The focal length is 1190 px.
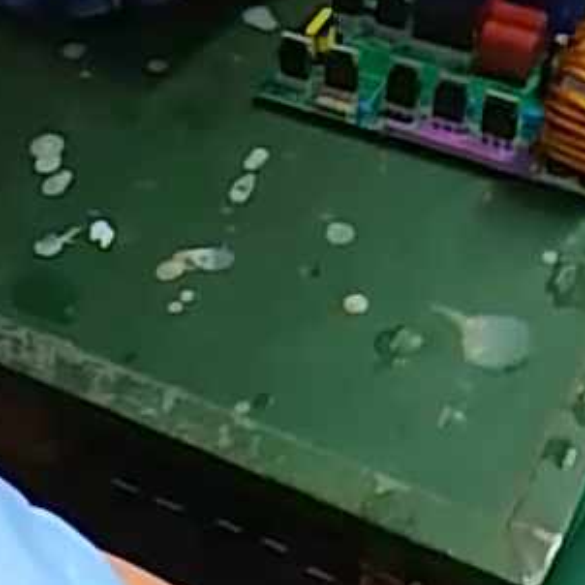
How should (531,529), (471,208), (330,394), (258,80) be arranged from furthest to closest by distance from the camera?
1. (258,80)
2. (471,208)
3. (330,394)
4. (531,529)

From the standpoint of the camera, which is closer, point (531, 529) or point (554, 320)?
point (531, 529)

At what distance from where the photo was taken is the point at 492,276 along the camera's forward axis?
0.488 m

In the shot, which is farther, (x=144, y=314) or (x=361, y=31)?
(x=361, y=31)

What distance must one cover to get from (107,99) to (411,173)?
0.156 meters

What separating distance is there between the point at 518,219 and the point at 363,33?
0.462ft

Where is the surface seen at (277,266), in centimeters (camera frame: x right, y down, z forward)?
(-0.6, -1.1, 50.7)

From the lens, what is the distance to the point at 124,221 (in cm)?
52.7

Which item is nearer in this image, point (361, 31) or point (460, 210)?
point (460, 210)

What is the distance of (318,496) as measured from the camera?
42.0 cm

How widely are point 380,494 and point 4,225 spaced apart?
22.2 centimetres

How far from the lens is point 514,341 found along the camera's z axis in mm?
462

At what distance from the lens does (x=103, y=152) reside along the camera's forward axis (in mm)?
553

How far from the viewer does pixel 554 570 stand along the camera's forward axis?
1.286ft

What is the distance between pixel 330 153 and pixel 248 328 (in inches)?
4.01

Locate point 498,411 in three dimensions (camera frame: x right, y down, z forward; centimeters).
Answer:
(7.8, 4.5, 44.0)

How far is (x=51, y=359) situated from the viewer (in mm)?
473

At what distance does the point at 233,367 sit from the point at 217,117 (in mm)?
146

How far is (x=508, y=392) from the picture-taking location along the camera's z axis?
0.447m

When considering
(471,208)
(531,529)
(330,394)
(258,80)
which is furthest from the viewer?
(258,80)

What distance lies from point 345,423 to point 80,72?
247mm

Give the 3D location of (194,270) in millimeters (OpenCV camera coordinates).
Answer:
(-40, -9, 507)

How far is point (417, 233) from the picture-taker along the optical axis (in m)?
0.507
